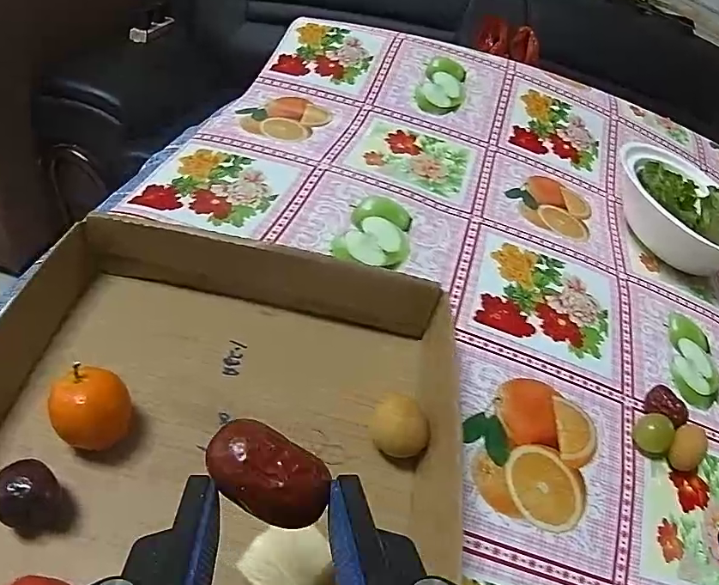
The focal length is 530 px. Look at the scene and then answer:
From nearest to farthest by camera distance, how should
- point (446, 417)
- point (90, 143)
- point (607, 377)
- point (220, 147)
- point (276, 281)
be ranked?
point (446, 417), point (276, 281), point (607, 377), point (220, 147), point (90, 143)

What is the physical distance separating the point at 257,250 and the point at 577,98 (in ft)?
1.426

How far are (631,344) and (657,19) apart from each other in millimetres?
1487

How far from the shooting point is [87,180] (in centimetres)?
124.3

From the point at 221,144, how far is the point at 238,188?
0.064m

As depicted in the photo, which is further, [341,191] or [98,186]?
[98,186]

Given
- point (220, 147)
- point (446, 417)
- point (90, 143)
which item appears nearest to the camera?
point (446, 417)

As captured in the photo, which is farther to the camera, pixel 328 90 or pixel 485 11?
pixel 485 11

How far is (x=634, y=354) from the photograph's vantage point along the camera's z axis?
0.320 m

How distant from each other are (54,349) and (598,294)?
0.349m

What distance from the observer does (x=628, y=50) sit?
126.2 centimetres

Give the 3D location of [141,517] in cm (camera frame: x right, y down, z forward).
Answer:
(-8.6, 8.9, 18.4)

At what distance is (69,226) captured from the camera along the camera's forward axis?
1377 millimetres

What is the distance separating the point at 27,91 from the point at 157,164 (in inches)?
40.83

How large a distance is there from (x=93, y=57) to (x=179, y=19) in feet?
1.203

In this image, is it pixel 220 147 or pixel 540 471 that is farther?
pixel 220 147

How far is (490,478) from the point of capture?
23.8 cm

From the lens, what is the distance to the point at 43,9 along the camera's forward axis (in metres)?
1.009

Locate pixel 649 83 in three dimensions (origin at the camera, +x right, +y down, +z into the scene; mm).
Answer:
(852, -611, 1278)

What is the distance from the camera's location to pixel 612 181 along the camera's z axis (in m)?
0.477

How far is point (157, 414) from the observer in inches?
8.78

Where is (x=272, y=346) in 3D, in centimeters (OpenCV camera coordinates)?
(-4.4, 2.7, 26.7)

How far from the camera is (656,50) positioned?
1.250 metres
